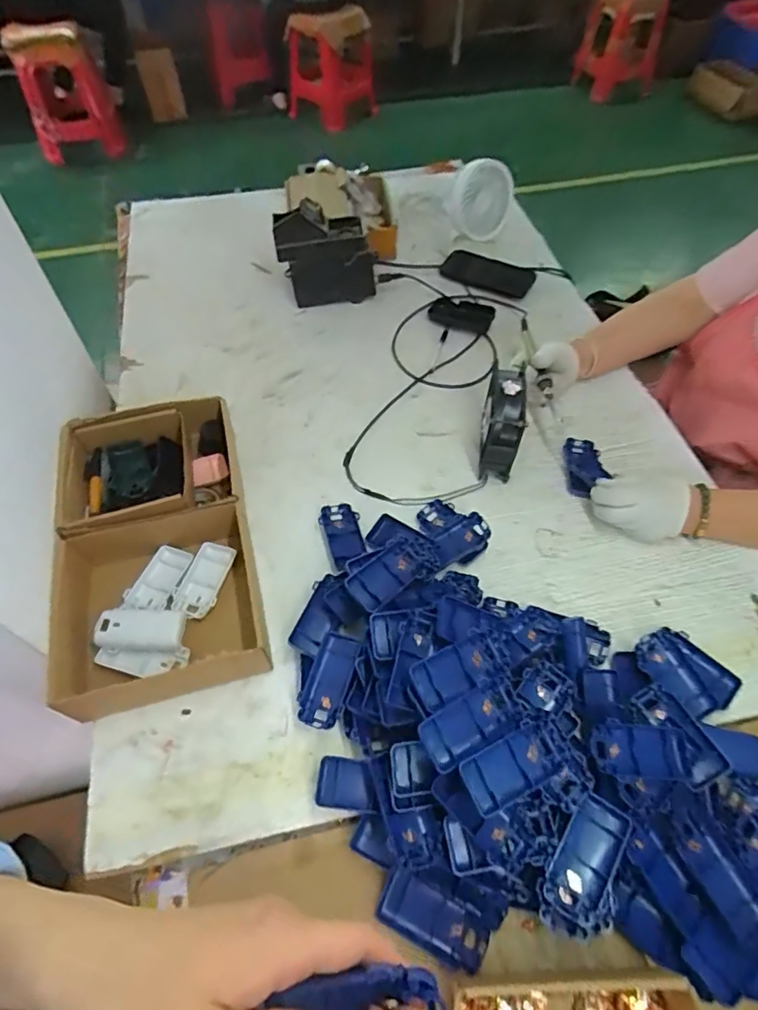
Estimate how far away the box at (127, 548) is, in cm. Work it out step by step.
Opposite edges: (161, 403), (161, 702)
Real size ~ 36.6 cm
Apparent size = 702 - 403 = 299 px
Focal length ~ 550 px
Distance = focal length * real size / apparent size = 550 * 36.6 / 299 = 67.3 cm
